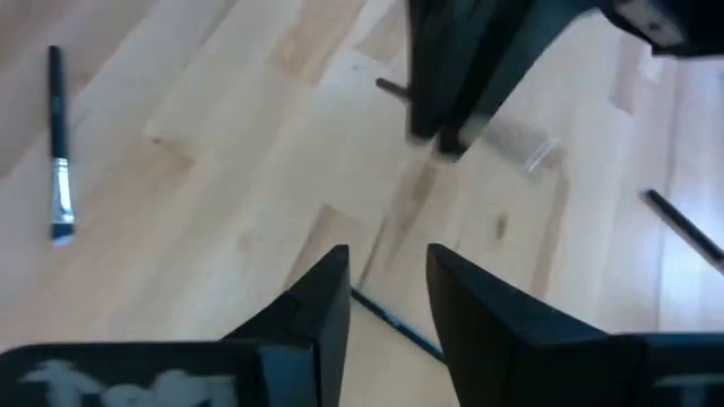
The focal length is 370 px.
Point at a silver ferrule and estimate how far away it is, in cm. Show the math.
Position in the image: (61, 182)
Edges: (62, 158), (62, 223)
Apparent size = 223 - 158 = 65 px
Real size ≈ 4.1 cm
Depth = focal length * real size / apparent size = 370 * 4.1 / 65 = 23.3 cm
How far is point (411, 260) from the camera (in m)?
0.25
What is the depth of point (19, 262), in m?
0.21
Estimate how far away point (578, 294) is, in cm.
27.3
